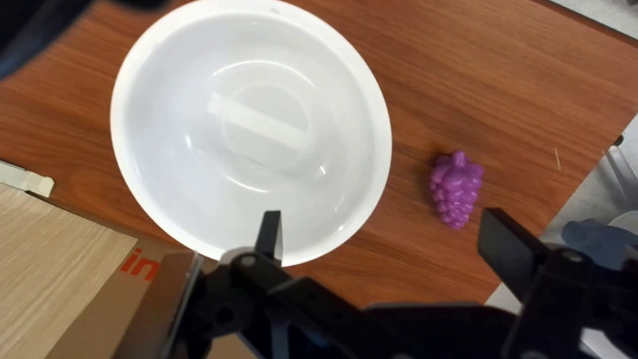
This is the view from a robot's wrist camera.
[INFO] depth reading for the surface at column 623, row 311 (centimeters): 11.2
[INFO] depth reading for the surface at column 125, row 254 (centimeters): 40.0
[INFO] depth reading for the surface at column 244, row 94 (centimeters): 32.8
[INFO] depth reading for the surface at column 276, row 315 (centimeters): 9.3
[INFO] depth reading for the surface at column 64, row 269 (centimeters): 37.0
